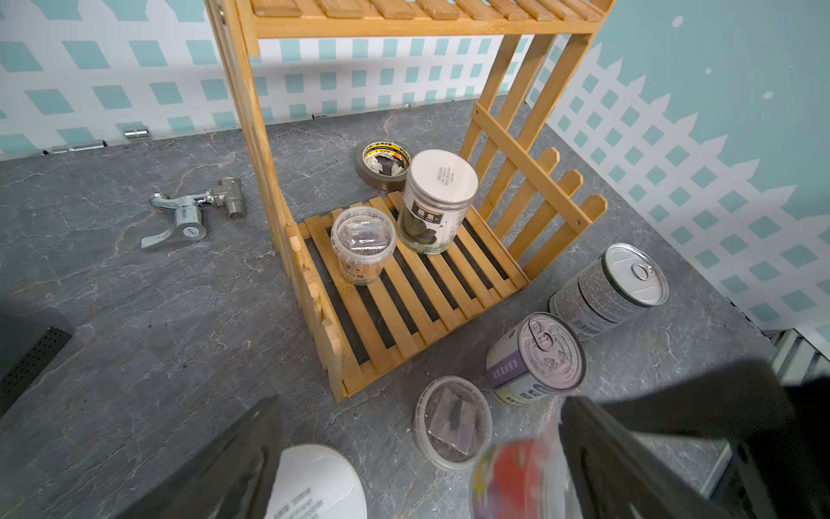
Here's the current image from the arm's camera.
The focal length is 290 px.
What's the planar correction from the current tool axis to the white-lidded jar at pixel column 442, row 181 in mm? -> About 27 millimeters right and 6 millimeters up.
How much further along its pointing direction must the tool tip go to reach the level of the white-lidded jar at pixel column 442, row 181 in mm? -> About 266 millimeters, forward only.
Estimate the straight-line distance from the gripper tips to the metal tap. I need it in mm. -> I estimate 389 millimeters.
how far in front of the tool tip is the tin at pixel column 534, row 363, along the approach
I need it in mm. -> 143 millimeters or so.
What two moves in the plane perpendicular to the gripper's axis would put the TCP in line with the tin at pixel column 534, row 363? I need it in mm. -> The gripper should go 112 millimeters right and 130 millimeters down.
